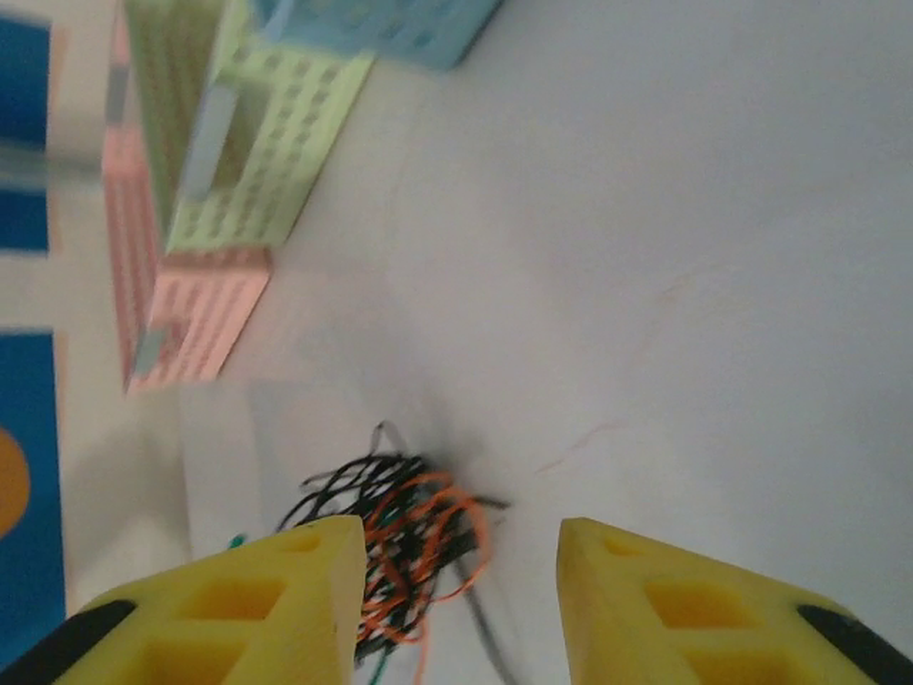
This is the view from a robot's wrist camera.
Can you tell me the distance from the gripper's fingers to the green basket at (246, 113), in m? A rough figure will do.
0.28 m
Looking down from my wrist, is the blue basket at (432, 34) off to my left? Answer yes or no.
yes
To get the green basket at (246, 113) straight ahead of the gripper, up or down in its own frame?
up
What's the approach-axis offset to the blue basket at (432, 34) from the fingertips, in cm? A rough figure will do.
18 cm
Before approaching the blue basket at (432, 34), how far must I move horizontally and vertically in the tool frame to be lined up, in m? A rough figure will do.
0.01 m to the left, 0.08 m up
